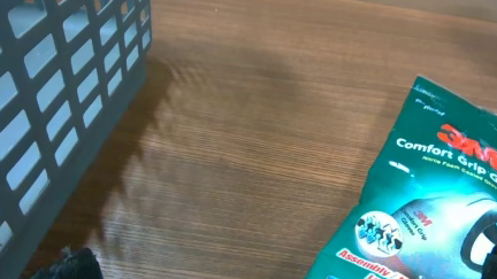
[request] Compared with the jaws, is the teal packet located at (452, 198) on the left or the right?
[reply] Right.
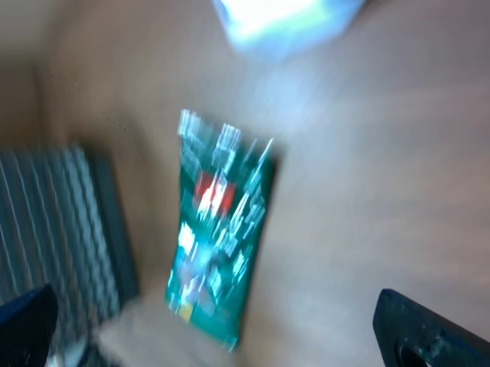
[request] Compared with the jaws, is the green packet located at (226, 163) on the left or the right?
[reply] Right.
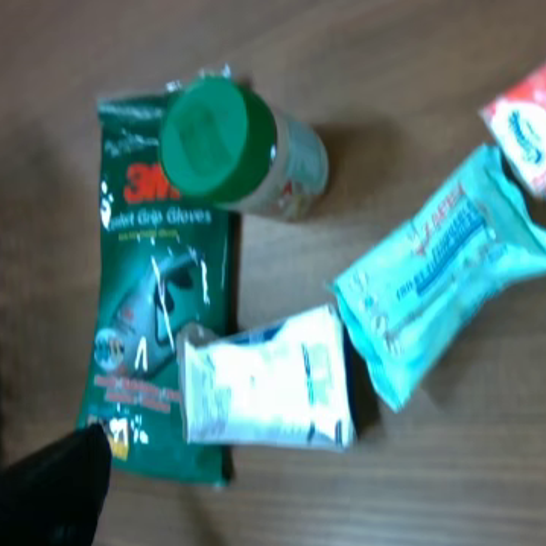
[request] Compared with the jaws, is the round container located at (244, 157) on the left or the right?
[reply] Left.
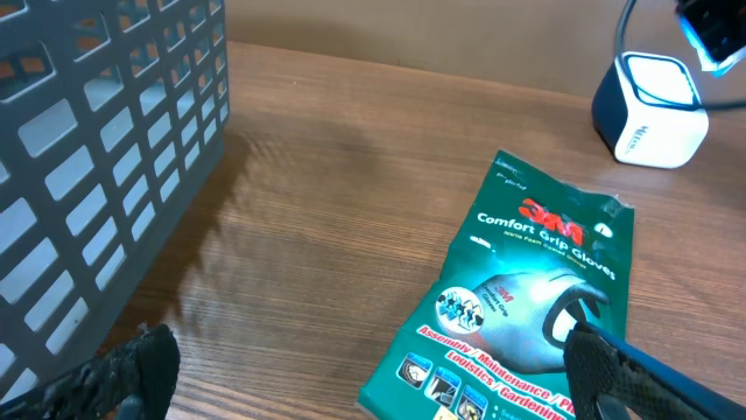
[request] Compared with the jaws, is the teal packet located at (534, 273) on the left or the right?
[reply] Right.
